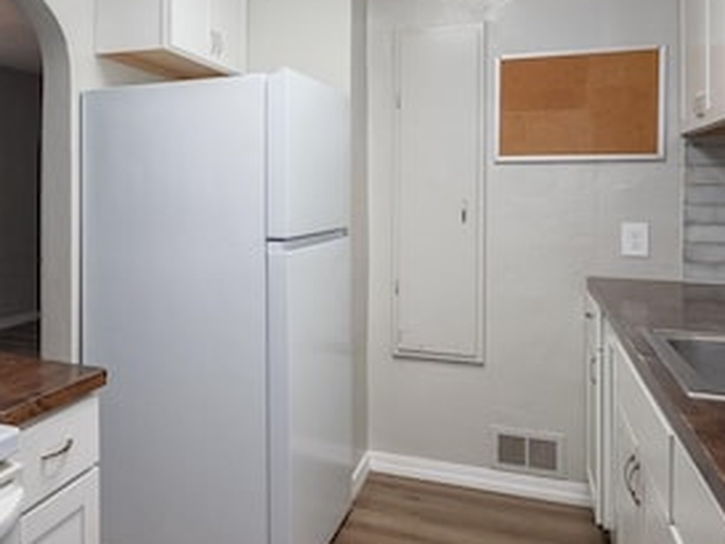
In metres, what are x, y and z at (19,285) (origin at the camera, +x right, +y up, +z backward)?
(-3.32, -0.15, -6.16)

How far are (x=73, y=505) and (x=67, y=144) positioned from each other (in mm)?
1265

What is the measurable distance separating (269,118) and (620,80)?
158 cm

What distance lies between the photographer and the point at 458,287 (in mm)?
3159

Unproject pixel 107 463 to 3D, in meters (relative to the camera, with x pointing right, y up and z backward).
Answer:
(-0.87, -0.65, -2.29)

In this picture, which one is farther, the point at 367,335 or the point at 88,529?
the point at 367,335

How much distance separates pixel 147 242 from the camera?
2190 millimetres

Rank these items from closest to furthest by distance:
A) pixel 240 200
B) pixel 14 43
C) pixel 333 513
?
pixel 240 200, pixel 333 513, pixel 14 43

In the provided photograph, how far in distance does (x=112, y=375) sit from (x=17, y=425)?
3.93 ft

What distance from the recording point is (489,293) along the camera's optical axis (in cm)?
314

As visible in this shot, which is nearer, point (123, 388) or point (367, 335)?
point (123, 388)

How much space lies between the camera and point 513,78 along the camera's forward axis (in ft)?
9.90

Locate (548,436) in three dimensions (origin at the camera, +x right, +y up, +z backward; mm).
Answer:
(685, -635, -3165)

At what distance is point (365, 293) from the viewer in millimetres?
3178

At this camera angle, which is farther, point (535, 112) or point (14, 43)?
point (14, 43)

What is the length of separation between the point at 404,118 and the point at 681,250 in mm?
1144

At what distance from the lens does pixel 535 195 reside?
3.07m

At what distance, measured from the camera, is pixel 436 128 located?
3.09 metres

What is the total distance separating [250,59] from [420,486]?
196 cm

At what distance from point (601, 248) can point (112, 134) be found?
6.52 ft

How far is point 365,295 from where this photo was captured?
10.4 feet

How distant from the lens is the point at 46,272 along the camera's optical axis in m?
2.23

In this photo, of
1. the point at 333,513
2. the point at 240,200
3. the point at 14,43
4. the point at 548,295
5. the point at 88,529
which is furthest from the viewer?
the point at 14,43
